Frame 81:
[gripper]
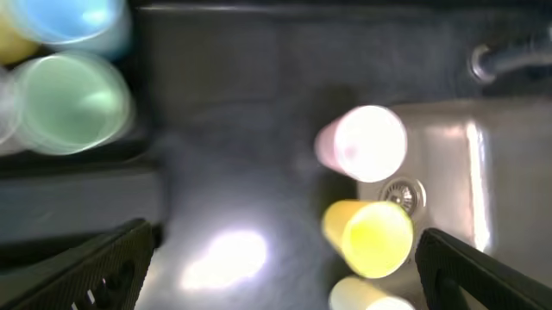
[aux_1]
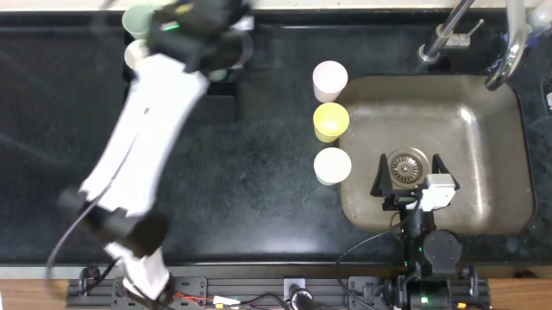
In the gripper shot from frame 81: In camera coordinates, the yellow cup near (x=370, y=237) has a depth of three hundred twenty-one millimetres.
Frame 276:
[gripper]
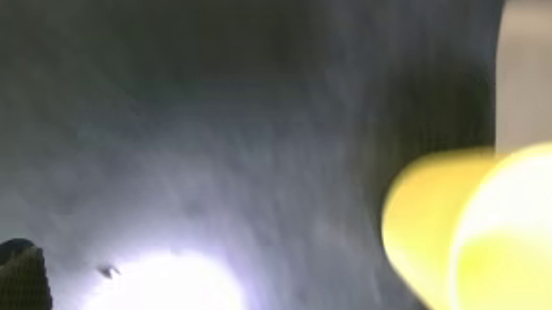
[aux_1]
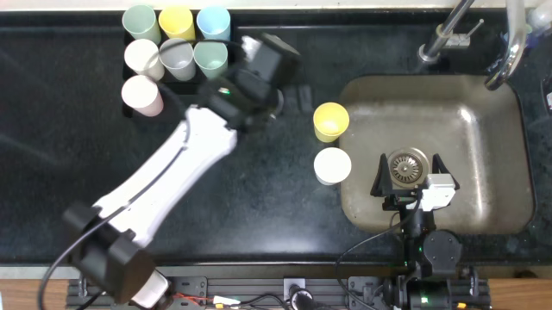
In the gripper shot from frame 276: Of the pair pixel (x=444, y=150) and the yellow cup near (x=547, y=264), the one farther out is pixel (x=444, y=150).
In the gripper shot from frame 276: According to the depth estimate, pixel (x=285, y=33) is two hundred sixty-three millimetres from the camera.
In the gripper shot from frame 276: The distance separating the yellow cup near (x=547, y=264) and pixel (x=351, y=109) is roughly one hundred millimetres.
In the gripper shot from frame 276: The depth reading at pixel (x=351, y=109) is two hundred seventy-two millimetres.
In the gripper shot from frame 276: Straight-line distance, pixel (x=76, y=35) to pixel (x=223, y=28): fifty-seven millimetres.
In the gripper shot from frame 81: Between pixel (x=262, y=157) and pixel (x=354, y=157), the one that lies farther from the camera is pixel (x=262, y=157).
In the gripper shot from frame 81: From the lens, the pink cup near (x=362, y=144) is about three hundred five millimetres away.
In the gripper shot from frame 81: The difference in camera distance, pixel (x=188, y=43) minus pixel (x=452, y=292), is two hundred forty-two millimetres.
